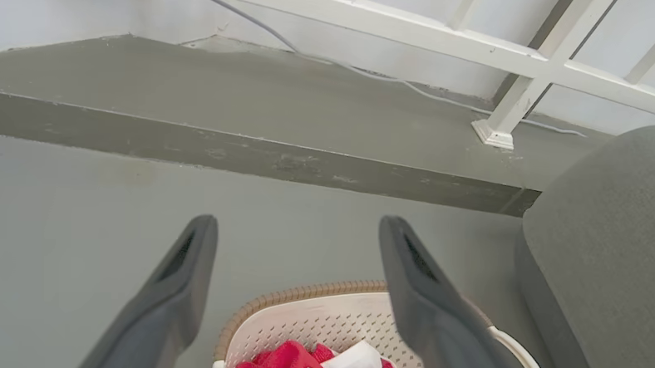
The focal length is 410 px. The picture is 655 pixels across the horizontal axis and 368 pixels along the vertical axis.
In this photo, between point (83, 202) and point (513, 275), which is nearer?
point (83, 202)

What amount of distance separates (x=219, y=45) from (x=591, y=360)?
0.796m

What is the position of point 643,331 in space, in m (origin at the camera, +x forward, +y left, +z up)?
(0.430, -0.321, -0.151)

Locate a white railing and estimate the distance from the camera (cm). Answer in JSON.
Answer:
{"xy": [334, 3], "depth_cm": 63.3}

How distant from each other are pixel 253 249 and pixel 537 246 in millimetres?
393

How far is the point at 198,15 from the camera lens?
0.829 m

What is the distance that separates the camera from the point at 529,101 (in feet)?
2.683

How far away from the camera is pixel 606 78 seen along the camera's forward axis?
80.9 cm

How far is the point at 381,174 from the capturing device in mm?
706

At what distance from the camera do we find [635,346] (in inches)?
17.08

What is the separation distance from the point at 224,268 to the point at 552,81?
26.62 inches

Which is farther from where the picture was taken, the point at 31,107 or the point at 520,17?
the point at 520,17

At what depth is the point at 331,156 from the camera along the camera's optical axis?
26.25 inches

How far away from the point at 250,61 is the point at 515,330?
0.645 metres

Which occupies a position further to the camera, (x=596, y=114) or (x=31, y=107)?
(x=596, y=114)

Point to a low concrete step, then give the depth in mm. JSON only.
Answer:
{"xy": [218, 144], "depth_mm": 618}

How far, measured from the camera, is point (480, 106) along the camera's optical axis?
975 mm

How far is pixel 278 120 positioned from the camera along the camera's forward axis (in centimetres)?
68.1

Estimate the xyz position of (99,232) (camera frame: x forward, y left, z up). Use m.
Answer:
(0.497, 0.297, -0.062)
